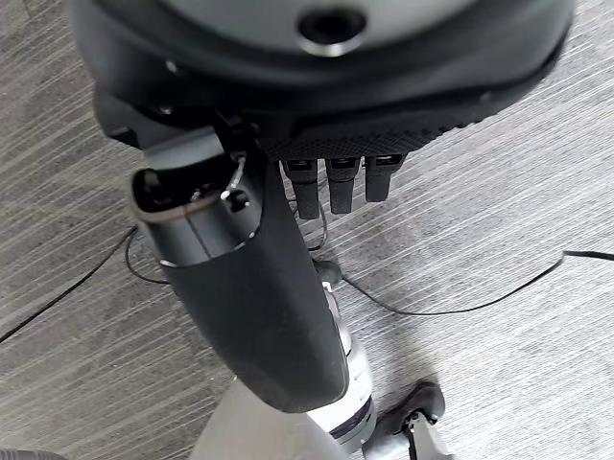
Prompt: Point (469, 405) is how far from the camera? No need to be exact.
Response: The distance from the camera to point (469, 405) is 21 inches.

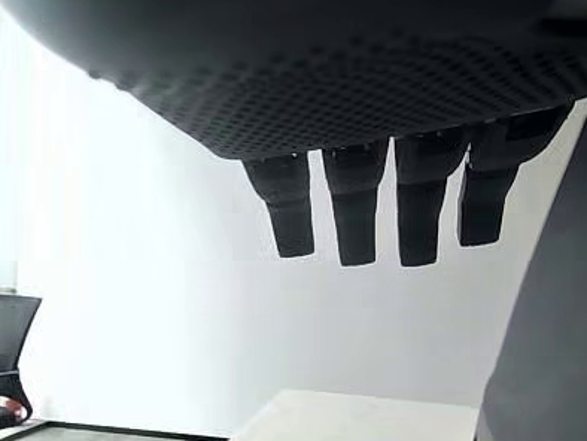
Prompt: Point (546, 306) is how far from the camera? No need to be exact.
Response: The distance from the camera to point (546, 306) is 3 inches.

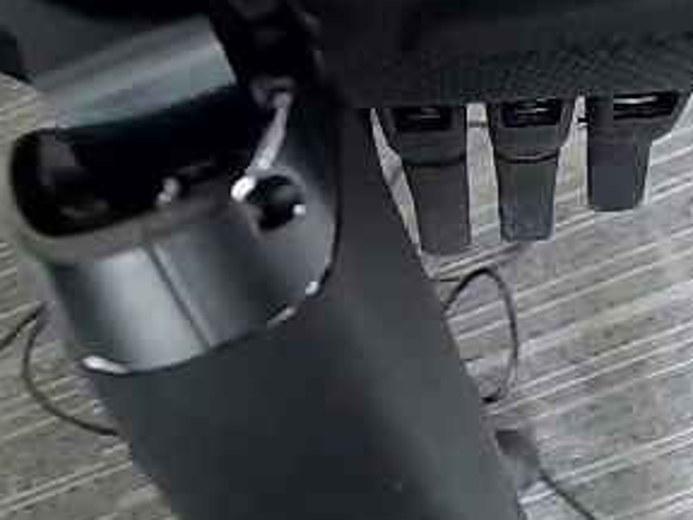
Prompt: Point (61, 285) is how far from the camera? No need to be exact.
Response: The distance from the camera to point (61, 285) is 3 inches.

